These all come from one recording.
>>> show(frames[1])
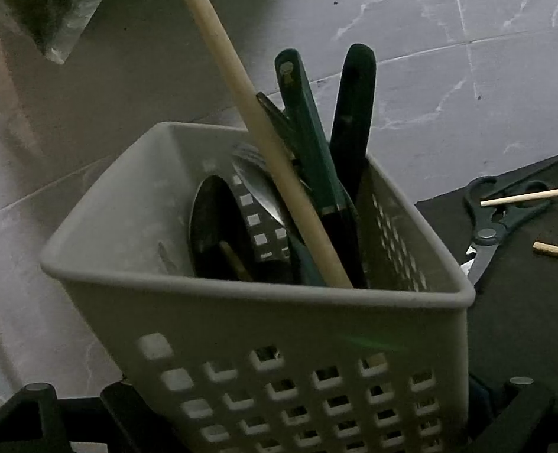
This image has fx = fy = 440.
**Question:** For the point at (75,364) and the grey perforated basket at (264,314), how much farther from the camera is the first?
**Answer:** 34.4cm

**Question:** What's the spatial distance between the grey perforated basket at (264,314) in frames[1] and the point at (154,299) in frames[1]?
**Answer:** 2.1cm

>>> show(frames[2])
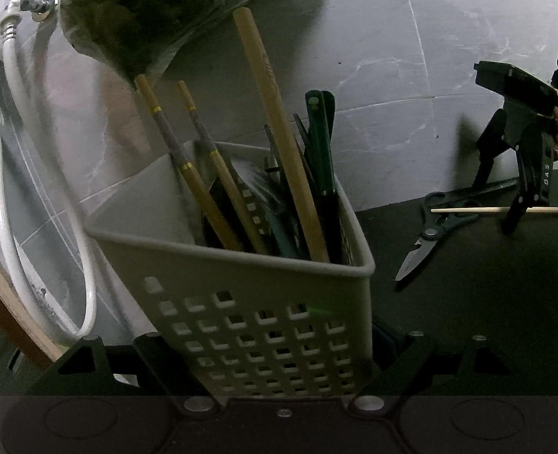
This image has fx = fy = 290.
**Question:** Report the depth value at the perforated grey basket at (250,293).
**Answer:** 7.6cm

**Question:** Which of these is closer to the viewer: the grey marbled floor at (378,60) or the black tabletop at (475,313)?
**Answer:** the black tabletop

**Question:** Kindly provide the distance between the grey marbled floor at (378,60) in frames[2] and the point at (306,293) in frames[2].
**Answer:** 33.1cm

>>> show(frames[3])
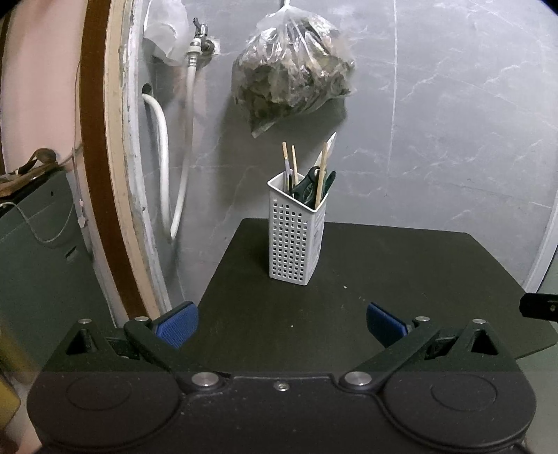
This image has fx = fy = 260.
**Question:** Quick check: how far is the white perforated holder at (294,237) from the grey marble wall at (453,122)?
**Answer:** 54.3cm

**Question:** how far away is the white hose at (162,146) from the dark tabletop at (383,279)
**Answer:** 51.5cm

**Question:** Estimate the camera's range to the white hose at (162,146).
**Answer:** 47.9cm

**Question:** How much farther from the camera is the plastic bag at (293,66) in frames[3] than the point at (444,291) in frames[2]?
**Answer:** 17.5cm

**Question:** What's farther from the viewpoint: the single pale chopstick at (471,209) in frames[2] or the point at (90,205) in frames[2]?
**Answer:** the point at (90,205) in frames[2]

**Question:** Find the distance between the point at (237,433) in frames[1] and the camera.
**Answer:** 9.4cm

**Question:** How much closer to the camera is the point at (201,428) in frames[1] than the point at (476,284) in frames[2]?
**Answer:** 11.9cm

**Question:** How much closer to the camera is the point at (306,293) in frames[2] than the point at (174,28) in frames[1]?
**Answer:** 24.2cm

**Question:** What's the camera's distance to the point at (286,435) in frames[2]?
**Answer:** 4.5cm

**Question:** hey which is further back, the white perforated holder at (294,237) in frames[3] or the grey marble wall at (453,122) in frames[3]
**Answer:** the grey marble wall

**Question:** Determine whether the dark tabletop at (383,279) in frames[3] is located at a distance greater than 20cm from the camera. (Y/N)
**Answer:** Y

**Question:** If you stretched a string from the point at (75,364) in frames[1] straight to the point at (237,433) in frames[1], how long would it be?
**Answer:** 40.8cm

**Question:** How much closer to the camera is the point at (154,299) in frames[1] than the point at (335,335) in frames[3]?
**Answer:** 26.3cm

